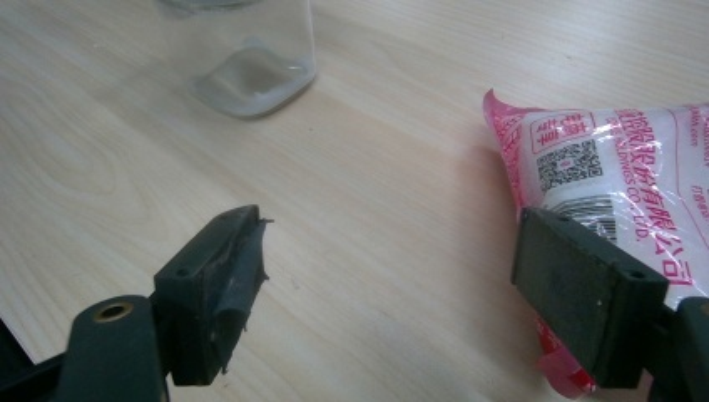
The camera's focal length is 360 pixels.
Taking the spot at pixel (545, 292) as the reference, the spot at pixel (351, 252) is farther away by 79 millimeters.
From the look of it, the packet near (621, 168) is 122 millimeters from the camera.
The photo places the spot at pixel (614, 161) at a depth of 124 millimeters.
